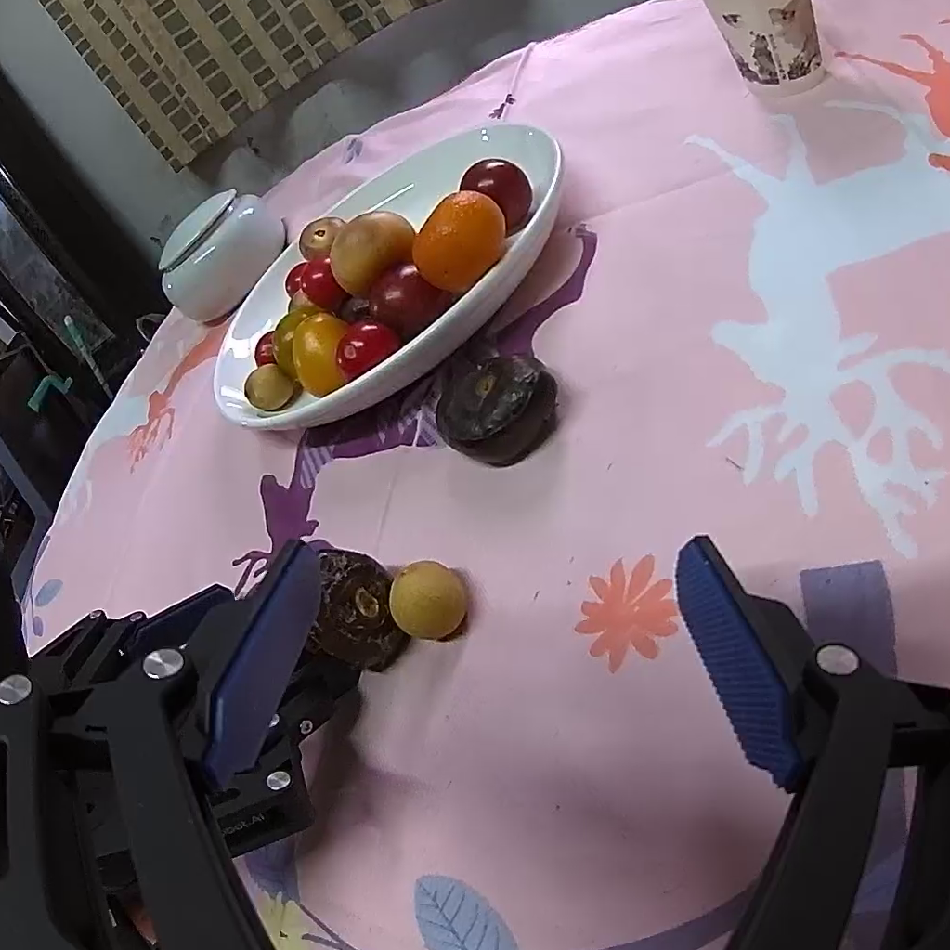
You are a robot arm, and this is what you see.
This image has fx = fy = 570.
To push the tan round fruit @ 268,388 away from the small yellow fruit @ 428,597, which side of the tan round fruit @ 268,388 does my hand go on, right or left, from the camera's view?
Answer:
Right
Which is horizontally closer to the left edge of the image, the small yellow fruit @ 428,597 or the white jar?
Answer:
The white jar
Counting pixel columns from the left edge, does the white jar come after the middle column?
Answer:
No
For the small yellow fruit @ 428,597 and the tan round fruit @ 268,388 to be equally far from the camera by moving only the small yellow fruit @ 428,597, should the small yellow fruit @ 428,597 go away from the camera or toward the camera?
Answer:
Away from the camera
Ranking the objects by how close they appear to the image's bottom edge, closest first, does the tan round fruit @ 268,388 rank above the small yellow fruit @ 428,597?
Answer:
No
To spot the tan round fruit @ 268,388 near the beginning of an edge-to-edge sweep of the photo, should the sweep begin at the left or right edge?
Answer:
Left
